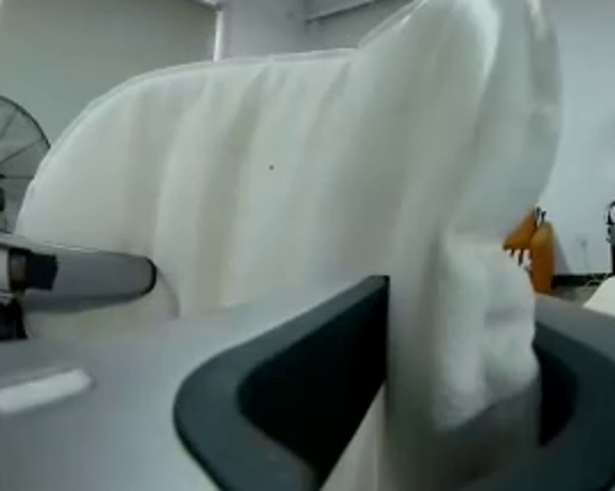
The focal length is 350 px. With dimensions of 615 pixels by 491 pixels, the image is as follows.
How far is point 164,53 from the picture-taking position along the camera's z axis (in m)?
2.474

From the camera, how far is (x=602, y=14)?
1478 millimetres

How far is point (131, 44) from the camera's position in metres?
2.297

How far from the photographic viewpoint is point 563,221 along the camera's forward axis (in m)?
2.112

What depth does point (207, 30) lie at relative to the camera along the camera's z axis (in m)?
2.645

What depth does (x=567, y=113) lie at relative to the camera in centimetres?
188.1

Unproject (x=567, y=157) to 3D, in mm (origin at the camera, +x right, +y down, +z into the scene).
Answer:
(1836, -515, 1971)

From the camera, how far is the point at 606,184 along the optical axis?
1.835 meters

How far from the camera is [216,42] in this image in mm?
2698

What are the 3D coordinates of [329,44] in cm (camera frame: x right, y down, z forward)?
(13.2, -198.8, 313.4)

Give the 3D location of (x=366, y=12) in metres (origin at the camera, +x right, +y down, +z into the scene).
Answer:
(0.462, -2.200, 2.796)

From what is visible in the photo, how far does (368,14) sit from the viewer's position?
2.788 m
